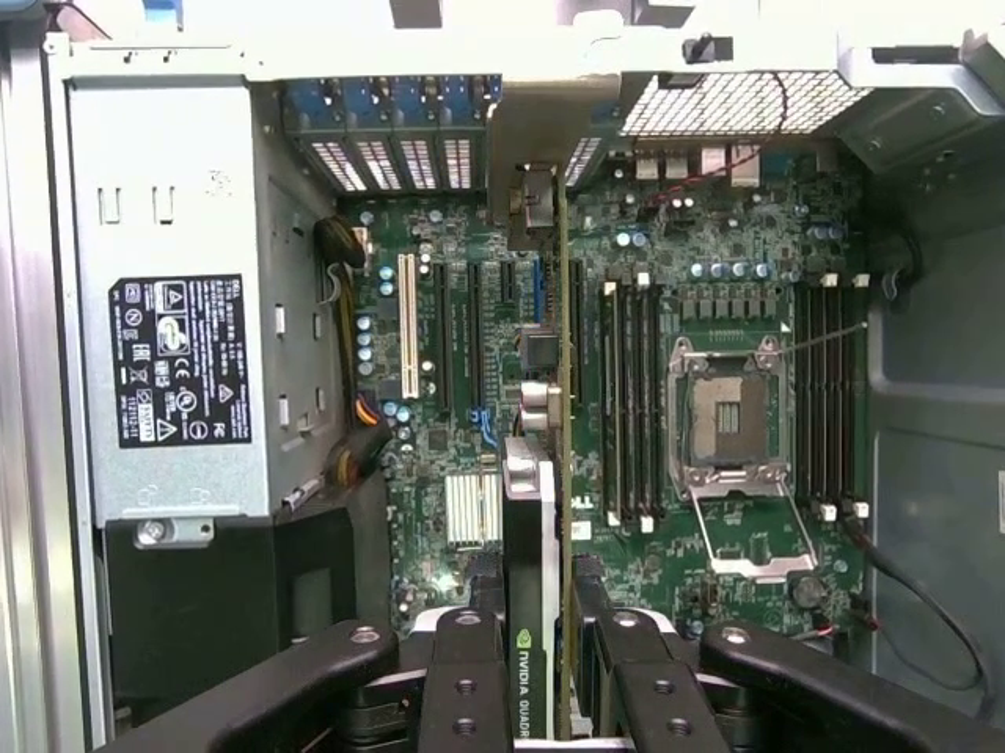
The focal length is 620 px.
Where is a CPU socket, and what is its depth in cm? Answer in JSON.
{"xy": [727, 399], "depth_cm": 39.0}
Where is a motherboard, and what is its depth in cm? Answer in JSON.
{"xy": [716, 291], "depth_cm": 38.7}
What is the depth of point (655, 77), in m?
0.271
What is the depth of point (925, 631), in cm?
34.9
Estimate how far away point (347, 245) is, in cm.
31.2
